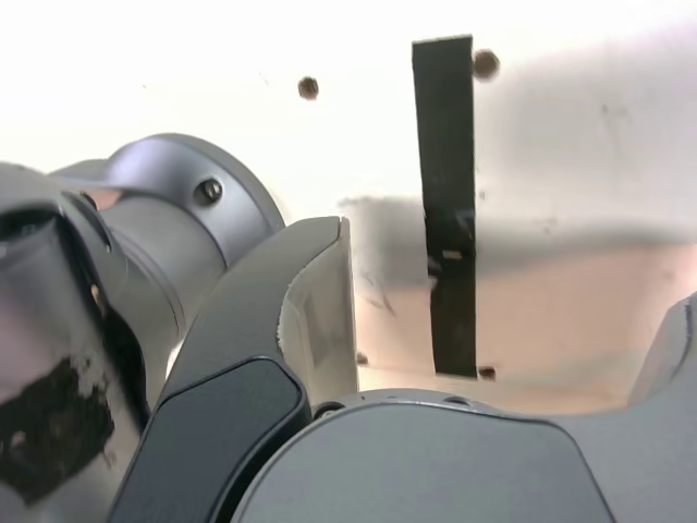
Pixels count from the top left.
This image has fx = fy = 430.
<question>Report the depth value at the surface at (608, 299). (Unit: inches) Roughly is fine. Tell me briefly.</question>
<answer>I'd estimate 7 inches.</answer>
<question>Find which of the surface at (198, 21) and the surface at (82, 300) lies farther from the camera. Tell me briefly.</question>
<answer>The farther one is the surface at (198, 21).</answer>
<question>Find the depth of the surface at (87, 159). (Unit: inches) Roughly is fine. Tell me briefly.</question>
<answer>About 9 inches from the camera.</answer>
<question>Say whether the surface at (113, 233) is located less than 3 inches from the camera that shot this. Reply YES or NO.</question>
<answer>NO</answer>
